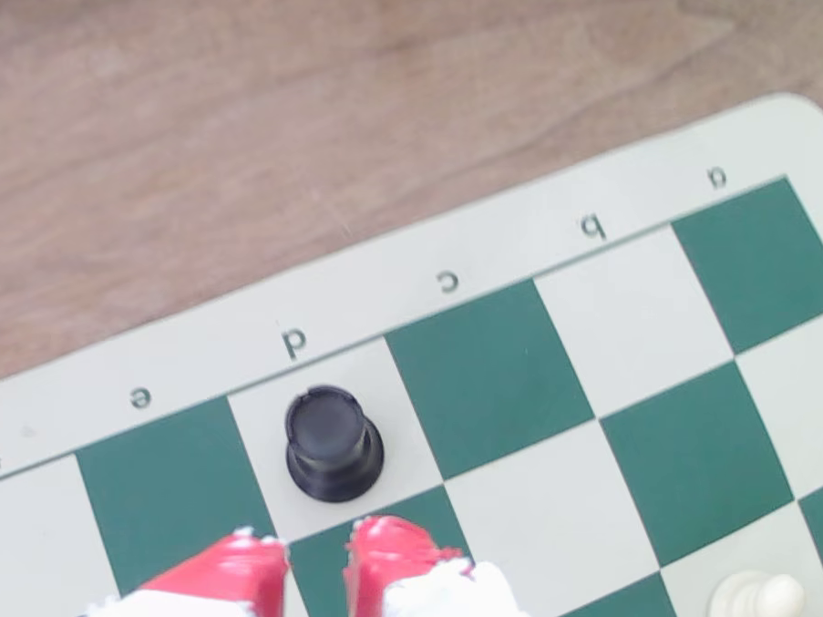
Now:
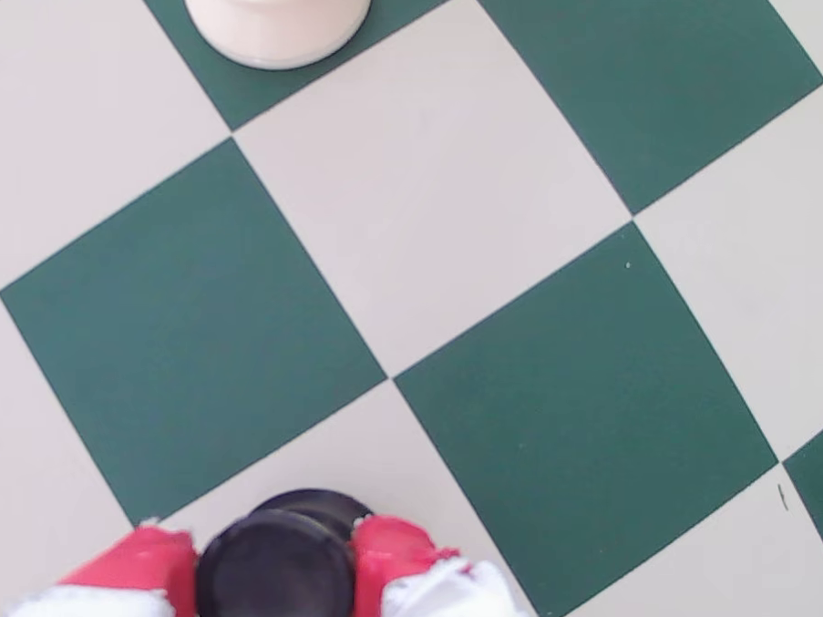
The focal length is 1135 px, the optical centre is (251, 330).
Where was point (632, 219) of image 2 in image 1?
out of view
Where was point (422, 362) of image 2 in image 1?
out of view
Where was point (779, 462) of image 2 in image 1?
out of view
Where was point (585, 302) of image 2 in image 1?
out of view
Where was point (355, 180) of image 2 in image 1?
out of view
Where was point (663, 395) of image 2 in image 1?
out of view
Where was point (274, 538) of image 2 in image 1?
out of view
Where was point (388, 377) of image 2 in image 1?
out of view
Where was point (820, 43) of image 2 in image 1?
out of view
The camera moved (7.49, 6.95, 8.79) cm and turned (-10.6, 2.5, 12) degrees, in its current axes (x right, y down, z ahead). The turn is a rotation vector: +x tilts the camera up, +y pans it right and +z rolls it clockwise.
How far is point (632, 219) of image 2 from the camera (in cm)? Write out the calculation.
Same point in image 1: out of view, so can't triangulate
Estimated depth ≈ 13.8 cm
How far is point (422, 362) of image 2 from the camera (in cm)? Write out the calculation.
Same point in image 1: out of view, so can't triangulate
Estimated depth ≈ 14.0 cm
